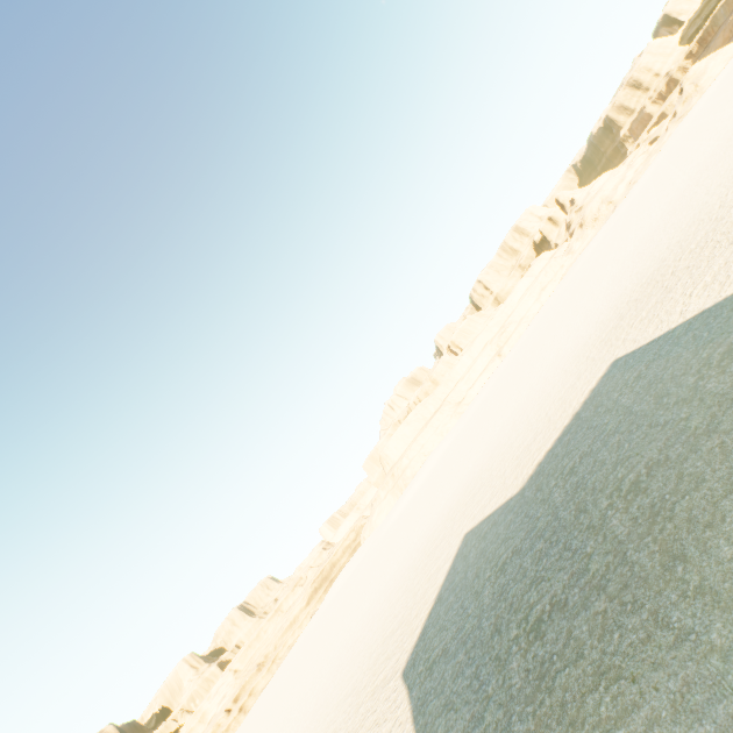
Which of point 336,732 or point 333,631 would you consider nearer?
point 336,732

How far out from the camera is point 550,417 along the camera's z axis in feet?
59.8

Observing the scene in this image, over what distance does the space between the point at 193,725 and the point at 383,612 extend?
83.4 meters

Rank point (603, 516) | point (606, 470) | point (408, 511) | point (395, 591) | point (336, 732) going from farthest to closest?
point (408, 511)
point (395, 591)
point (336, 732)
point (606, 470)
point (603, 516)

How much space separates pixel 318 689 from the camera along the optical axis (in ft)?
81.6

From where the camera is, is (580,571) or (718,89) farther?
(718,89)

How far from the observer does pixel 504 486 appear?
17.4 meters

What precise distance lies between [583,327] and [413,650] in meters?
22.5

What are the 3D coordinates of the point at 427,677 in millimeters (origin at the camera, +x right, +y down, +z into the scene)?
(1856, 9369, 11238)

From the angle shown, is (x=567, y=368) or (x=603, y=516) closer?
(x=603, y=516)

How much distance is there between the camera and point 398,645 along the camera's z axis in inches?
623

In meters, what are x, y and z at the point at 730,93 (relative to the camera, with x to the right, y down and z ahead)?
(38.88, -29.12, 39.85)

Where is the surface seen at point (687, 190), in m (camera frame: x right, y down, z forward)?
(22.04, -12.09, 25.62)

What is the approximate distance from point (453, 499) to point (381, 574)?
13055 millimetres

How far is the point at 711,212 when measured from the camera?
17.0m

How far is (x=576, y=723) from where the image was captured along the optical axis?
565cm

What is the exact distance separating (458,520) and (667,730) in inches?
676

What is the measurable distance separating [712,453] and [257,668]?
9694 cm

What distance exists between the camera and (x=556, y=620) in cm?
764

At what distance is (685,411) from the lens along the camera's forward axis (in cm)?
847

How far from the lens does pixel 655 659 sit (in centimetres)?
520

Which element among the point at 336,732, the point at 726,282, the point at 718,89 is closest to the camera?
the point at 726,282

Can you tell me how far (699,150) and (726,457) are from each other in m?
39.8
